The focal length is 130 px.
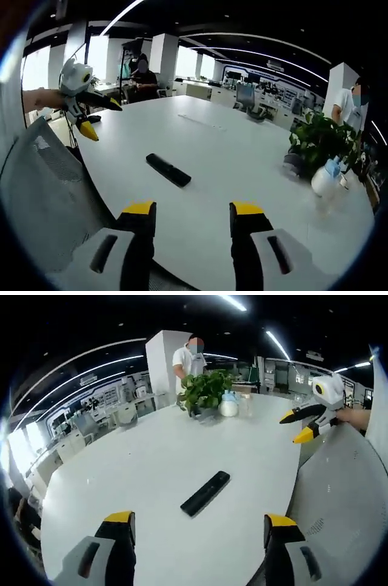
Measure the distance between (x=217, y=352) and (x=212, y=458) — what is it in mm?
5058

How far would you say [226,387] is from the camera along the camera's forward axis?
2.255ft

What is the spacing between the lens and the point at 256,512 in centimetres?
23.9

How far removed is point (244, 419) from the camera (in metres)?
0.67

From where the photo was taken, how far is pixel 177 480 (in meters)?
0.36

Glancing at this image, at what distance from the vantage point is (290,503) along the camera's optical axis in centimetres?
23.2

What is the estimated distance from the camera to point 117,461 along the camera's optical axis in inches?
18.99

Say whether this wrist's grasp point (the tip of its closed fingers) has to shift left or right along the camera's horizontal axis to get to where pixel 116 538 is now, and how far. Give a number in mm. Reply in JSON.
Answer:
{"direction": "left", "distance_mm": 53}

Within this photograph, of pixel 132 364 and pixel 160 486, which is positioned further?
pixel 132 364

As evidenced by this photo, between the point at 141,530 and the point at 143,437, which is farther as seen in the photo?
the point at 143,437

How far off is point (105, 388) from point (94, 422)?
11.934 ft

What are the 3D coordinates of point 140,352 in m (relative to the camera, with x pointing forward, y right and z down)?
(3.250, -2.187, -3.587)

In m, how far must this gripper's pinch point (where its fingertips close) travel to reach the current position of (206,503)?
0.17

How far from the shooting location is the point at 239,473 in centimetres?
34.7

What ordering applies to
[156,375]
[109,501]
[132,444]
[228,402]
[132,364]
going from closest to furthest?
1. [109,501]
2. [132,444]
3. [228,402]
4. [156,375]
5. [132,364]

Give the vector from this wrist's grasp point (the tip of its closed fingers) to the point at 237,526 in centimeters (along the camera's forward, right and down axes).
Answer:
(9.6, 7.6, 10.4)

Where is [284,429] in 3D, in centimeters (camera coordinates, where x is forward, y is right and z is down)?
(52.2, 40.6, -10.1)

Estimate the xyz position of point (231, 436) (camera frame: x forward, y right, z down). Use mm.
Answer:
(527, 125, -62)

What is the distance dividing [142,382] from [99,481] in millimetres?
4786

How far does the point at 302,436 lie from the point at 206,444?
349mm

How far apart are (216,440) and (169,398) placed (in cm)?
270.1

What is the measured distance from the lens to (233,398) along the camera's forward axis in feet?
2.17

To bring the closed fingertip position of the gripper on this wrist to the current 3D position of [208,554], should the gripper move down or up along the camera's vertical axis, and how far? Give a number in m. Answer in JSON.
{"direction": "down", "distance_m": 0.141}

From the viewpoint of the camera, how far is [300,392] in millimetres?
3786

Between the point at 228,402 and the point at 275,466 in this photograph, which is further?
the point at 228,402

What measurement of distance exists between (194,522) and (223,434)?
39.4cm

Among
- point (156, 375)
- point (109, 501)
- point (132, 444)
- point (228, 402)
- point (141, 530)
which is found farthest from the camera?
point (156, 375)
